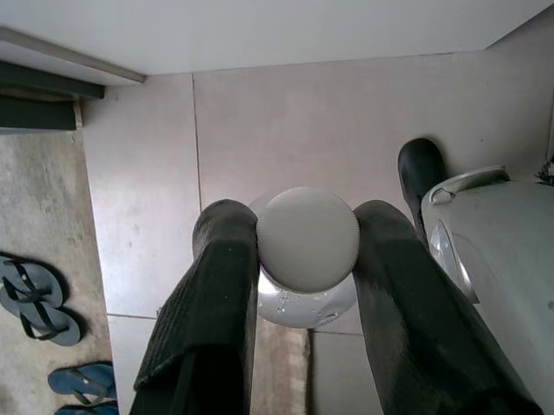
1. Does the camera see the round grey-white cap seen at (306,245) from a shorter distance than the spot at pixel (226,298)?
no
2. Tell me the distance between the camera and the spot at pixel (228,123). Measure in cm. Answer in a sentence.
Seen from the camera, the spot at pixel (228,123) lies at a depth of 65.1 cm.
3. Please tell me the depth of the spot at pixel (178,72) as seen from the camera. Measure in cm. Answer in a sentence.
The distance from the camera to the spot at pixel (178,72) is 64.9 cm.
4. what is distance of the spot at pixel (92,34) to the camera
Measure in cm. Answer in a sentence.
The spot at pixel (92,34) appears at a camera distance of 39.6 cm.
